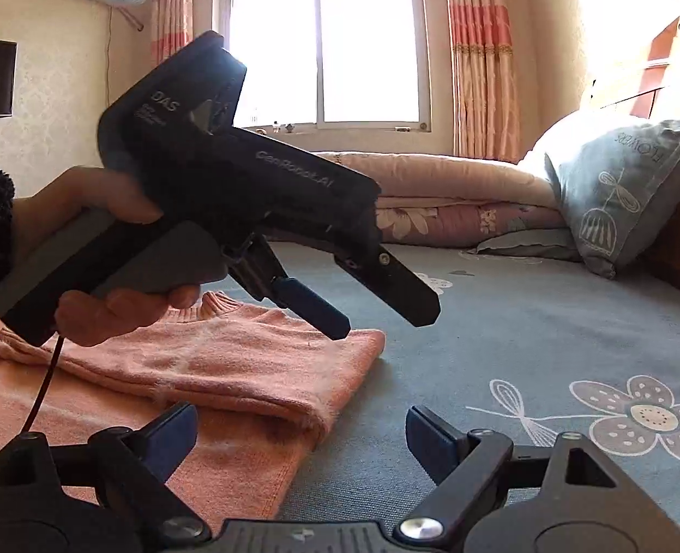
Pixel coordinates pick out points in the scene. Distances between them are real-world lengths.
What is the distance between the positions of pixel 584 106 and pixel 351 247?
5.260 feet

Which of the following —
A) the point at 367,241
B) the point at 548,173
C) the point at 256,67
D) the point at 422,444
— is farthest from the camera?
the point at 256,67

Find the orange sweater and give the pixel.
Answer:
(219,373)

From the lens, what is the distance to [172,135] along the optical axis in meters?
0.167

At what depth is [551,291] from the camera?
1.818 ft

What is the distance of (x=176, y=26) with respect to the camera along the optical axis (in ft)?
7.373

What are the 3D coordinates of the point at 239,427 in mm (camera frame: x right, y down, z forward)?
(-62, 93, 235)

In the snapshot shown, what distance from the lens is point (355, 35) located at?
232.7 cm

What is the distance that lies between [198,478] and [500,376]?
0.252 meters

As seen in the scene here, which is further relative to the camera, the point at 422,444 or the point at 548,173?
the point at 548,173

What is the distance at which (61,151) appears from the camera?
6.460ft

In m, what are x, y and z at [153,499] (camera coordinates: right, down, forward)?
(-0.032, 0.038, 0.057)

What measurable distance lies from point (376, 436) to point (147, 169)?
204mm

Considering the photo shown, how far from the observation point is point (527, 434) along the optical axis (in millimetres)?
241

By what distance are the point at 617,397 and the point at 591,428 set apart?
65 millimetres

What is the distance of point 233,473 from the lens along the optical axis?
7.70 inches

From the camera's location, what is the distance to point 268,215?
0.174 metres

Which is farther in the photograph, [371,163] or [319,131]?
[319,131]
